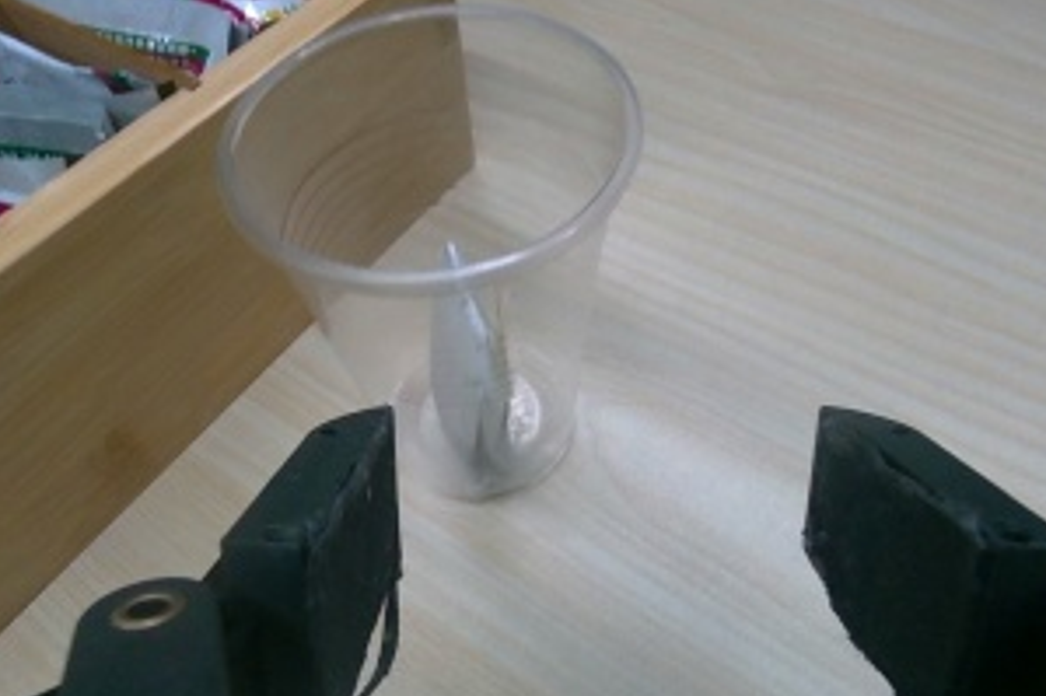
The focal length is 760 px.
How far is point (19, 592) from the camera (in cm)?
17.5
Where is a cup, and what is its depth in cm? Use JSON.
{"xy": [432, 141], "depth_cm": 17.0}
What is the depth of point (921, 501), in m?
0.075
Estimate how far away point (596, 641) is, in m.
0.174
